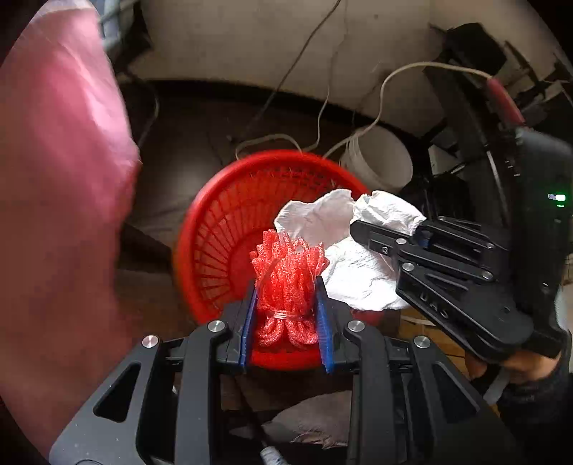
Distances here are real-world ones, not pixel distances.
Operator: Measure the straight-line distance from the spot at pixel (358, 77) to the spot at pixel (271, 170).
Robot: roughly 30.8 inches
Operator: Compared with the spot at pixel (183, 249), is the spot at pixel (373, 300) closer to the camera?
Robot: yes
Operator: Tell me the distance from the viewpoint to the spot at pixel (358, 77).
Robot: roughly 27.3 inches
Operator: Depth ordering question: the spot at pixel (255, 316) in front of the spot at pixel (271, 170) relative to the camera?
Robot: yes
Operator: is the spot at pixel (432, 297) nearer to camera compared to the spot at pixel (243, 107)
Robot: yes
